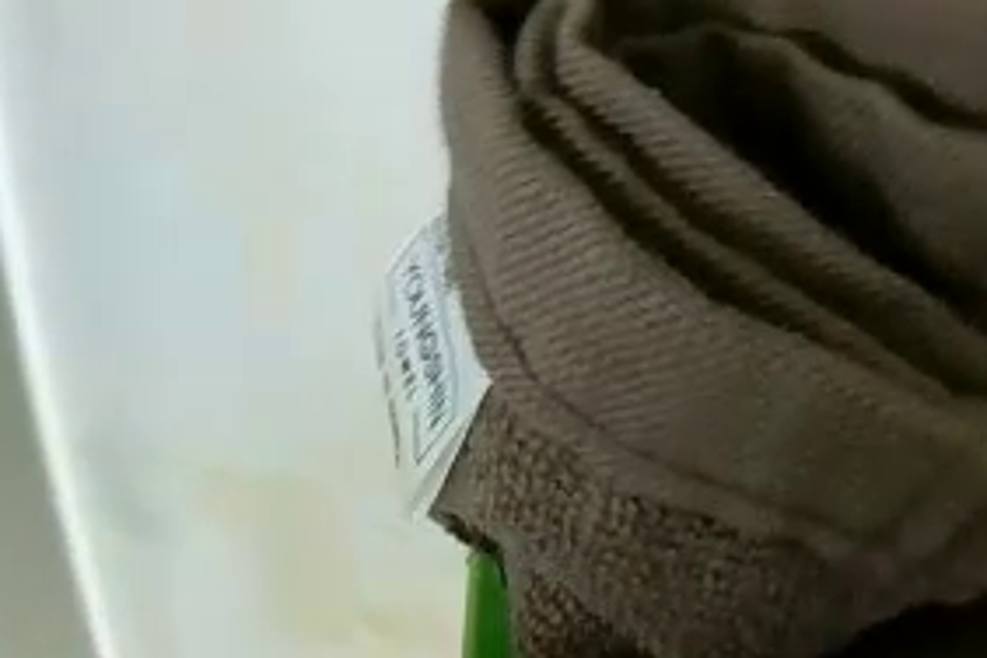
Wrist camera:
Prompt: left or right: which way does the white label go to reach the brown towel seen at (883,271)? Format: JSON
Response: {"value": "right"}

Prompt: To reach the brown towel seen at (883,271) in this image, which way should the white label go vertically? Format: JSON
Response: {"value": "up"}

